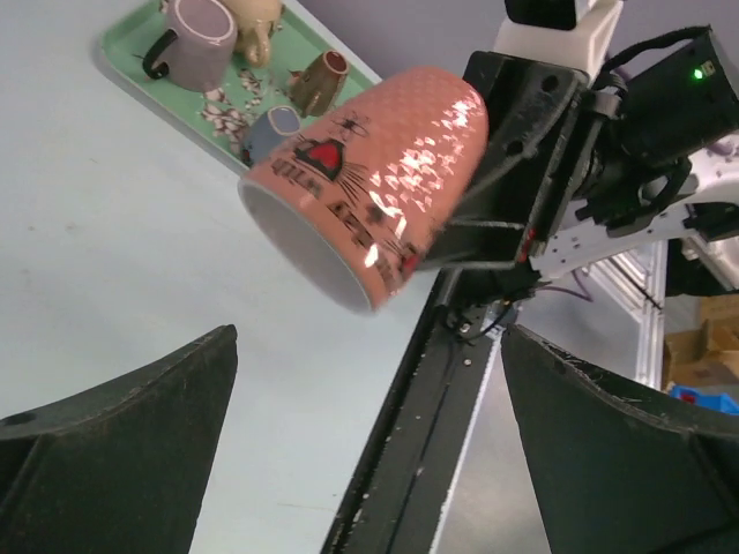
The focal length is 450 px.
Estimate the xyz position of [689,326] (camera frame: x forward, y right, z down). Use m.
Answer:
(2.445, 1.732, 0.248)

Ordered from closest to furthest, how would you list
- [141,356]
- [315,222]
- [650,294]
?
[315,222] → [141,356] → [650,294]

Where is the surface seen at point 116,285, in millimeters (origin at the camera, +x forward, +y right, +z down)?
(488, -281, 5)

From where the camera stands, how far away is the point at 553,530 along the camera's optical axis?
4.20 inches

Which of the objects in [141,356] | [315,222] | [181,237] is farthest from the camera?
[181,237]

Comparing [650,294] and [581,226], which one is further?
[650,294]

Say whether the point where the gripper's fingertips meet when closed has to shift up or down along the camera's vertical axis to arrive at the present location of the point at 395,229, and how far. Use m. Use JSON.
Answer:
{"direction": "up", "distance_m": 0.035}

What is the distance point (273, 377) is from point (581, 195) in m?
0.405

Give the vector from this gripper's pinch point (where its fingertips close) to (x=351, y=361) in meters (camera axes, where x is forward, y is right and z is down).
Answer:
(0.462, -0.028, 0.092)

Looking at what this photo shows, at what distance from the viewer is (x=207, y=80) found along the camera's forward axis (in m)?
0.602

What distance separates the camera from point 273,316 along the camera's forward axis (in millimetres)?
572

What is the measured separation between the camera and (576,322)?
0.908m

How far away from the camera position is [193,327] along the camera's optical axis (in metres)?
0.517

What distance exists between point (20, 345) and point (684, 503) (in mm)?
529

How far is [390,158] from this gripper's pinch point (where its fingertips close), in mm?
59

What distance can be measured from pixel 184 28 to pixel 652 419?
623 millimetres

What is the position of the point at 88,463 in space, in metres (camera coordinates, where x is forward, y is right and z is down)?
(0.073, -0.046, 0.030)

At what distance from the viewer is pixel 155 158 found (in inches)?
21.86

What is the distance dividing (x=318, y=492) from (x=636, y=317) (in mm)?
867

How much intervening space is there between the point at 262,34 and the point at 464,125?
22.14 inches

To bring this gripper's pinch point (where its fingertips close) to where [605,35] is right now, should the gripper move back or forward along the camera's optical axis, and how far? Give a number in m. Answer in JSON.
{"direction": "forward", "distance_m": 0.073}

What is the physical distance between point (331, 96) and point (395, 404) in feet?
1.513

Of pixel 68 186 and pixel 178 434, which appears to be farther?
pixel 68 186

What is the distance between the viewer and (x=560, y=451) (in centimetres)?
10.2

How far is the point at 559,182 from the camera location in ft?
0.765

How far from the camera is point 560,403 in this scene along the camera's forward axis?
102 millimetres
